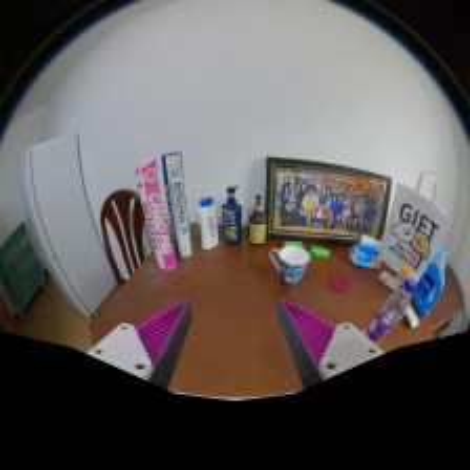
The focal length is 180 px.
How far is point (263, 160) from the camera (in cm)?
73.1
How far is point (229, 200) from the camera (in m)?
0.678
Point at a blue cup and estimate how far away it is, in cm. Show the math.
Location: (296, 269)
Edge pixels: (276, 248), (302, 273)
Size in pixels = √((302 - 276)² + (273 - 248)²) = 36 px
Actual size ≈ 10.6 cm
Distance from the camera = focal length · actual size / size in pixels = 180 · 10.6 / 36 = 53.0 cm
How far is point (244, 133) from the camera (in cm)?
68.6
